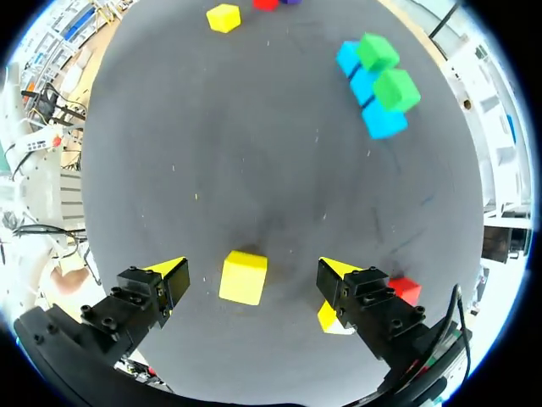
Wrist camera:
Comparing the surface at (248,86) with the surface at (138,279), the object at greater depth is the surface at (248,86).
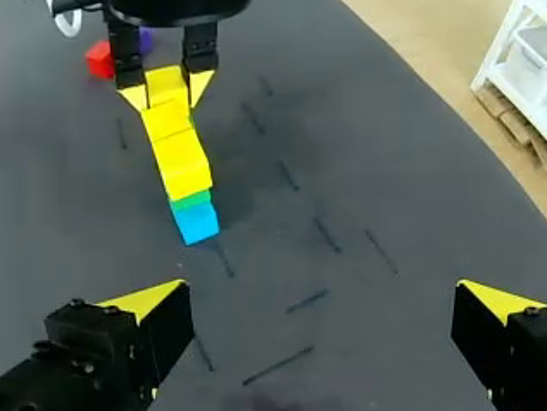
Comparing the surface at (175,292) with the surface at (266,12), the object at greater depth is the surface at (266,12).
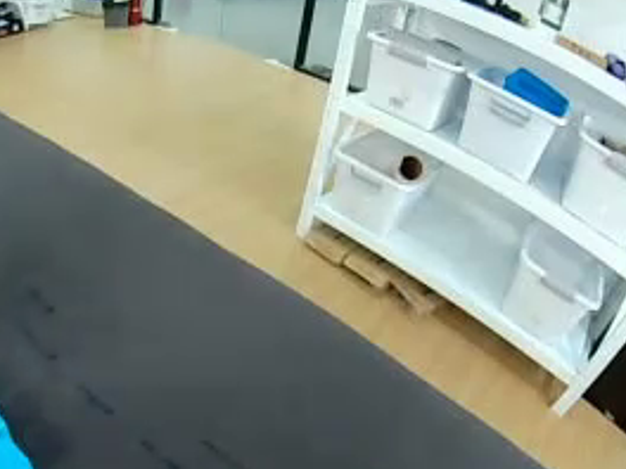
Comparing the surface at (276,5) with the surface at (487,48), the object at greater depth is the surface at (276,5).
